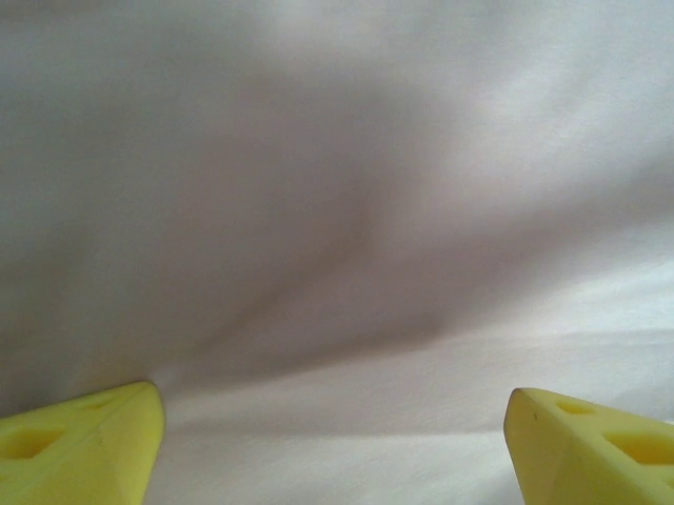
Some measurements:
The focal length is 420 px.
Question: Camera-to-point (291,397) range in centimeters? Just the number.
Answer: 10.5

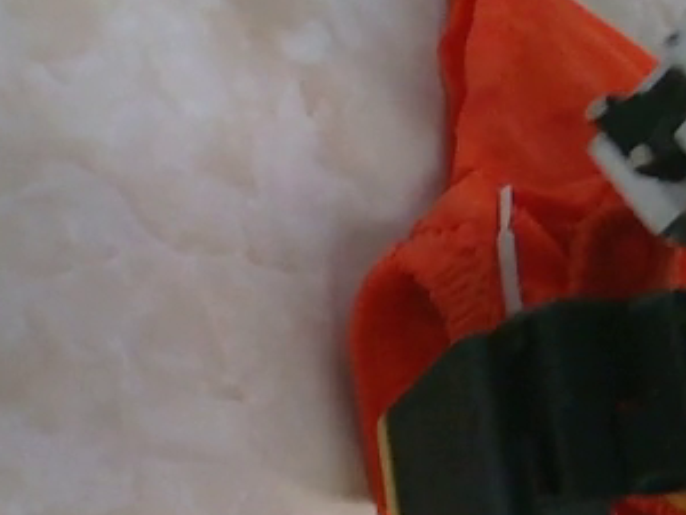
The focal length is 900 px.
Question: Camera-to-point (179,355) range in centimeters? Just the number.
Answer: 23.7

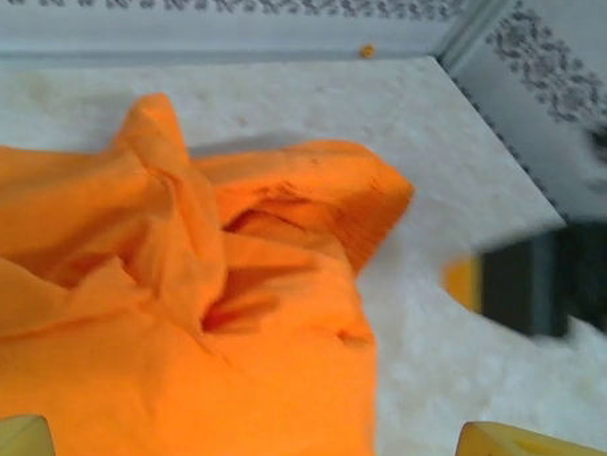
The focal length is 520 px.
Question: Camera-to-point (288,418) range in centimeters? Just the number.
Answer: 27.2

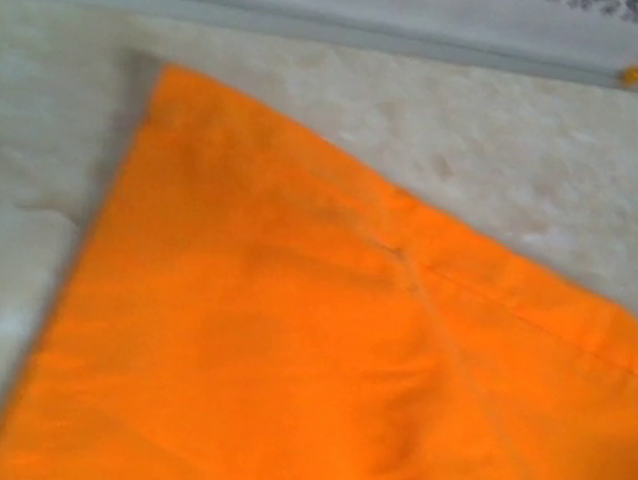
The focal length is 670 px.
Question: Camera-to-point (362,470) range in centimeters? Just the number.
Answer: 27.8

